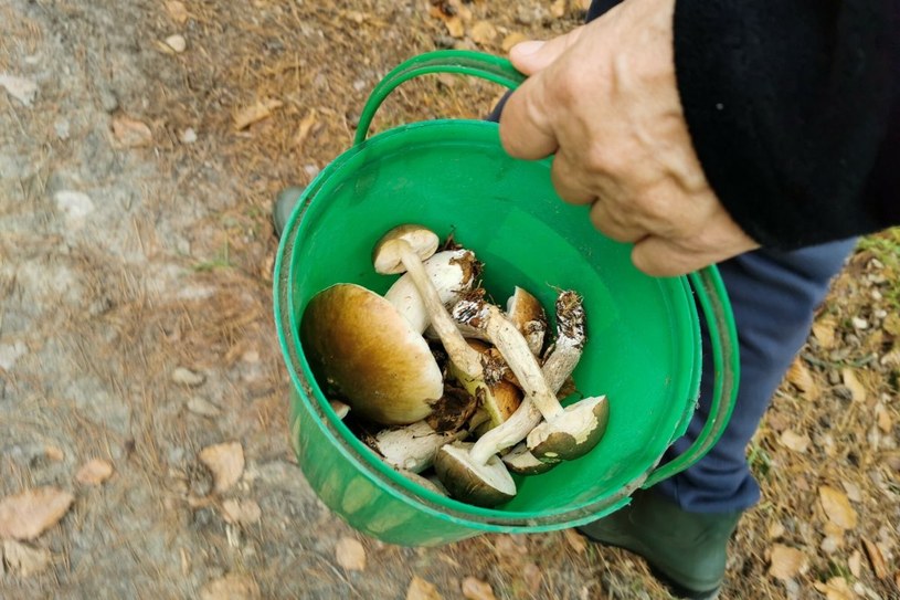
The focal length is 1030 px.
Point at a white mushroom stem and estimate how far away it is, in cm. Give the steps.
Position in the image: (550, 375)
Edges: (482, 463), (579, 297)
Apparent size = √((579 − 482)² + (463 − 297)²) = 192 px
Real size ≈ 13.2 cm
Distance = focal length × real size / apparent size = 1030 × 13.2 / 192 = 70.8 cm
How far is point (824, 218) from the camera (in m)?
0.476
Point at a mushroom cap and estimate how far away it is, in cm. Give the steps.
Position in the image: (370, 355)
Edges: (313, 297), (429, 413)
Apparent size = √((429 − 313)² + (413 − 297)²) = 164 px
Real size ≈ 9.8 cm
Distance = focal length × real size / apparent size = 1030 × 9.8 / 164 = 61.5 cm
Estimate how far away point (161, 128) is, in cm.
84.7
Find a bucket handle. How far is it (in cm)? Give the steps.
Position in the image: (698, 279)
Edges: (423, 56), (731, 411)
Apparent size = √((731 − 423)² + (411 − 56)²) = 470 px
Real size ≈ 25.7 cm
Distance = focal length × real size / apparent size = 1030 × 25.7 / 470 = 56.3 cm
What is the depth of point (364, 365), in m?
0.614
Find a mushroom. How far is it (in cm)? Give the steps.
Position in the image: (541, 386)
Edges: (495, 306), (568, 459)
Apparent size = √((568 − 495)² + (459 − 306)²) = 170 px
Real size ≈ 11.2 cm
Distance = focal length × real size / apparent size = 1030 × 11.2 / 170 = 67.9 cm
